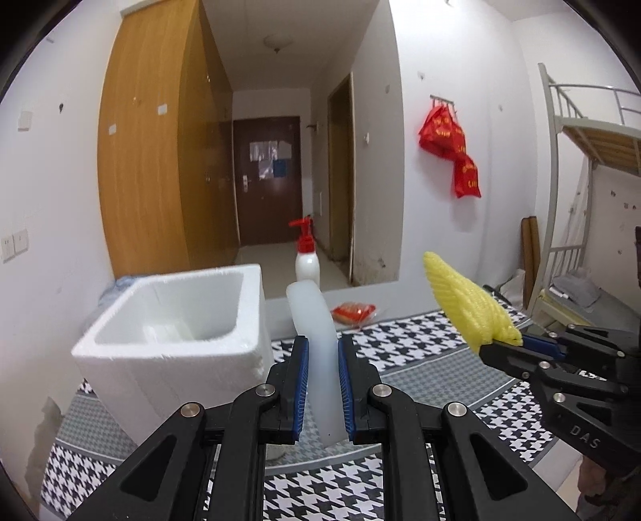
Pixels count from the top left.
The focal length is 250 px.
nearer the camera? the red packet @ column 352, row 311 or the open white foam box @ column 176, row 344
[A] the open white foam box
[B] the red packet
A
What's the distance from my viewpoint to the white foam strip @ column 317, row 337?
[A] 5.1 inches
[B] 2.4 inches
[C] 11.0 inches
A
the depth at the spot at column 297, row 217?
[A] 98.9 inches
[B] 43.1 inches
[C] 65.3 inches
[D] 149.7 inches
D
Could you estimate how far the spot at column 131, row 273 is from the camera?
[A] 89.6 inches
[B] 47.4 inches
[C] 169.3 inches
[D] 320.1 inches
B
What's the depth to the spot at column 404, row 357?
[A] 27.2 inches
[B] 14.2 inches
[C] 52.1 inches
B
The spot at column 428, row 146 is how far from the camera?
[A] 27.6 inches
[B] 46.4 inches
B
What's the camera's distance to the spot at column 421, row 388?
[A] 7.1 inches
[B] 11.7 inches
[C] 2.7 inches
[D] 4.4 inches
B
